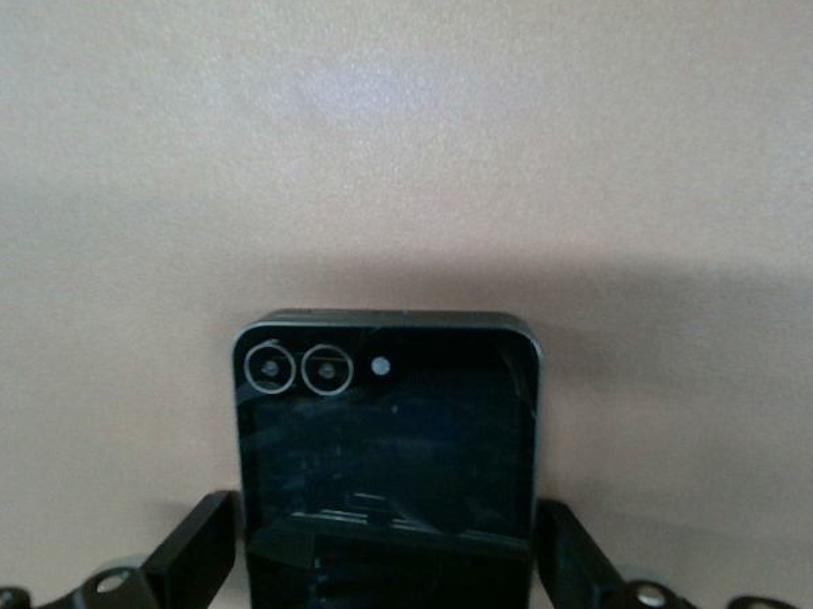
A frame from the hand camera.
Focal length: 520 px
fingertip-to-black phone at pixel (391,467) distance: 4.9 centimeters
